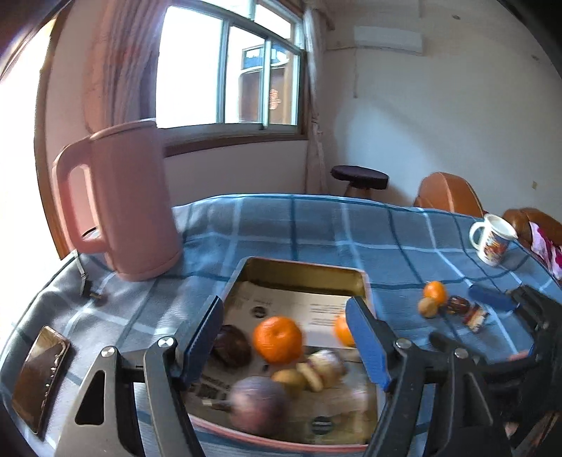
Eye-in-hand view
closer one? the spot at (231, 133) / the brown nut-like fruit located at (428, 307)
The brown nut-like fruit located at (428, 307)
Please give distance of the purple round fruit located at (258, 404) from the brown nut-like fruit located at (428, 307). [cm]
Approximately 23.4 centimetres
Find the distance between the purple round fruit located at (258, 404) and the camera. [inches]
Approximately 4.3 inches
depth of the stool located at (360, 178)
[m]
Approximately 1.957 metres
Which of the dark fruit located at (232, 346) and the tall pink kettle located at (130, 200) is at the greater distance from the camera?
The tall pink kettle
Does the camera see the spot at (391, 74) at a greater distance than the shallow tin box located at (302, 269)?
Yes
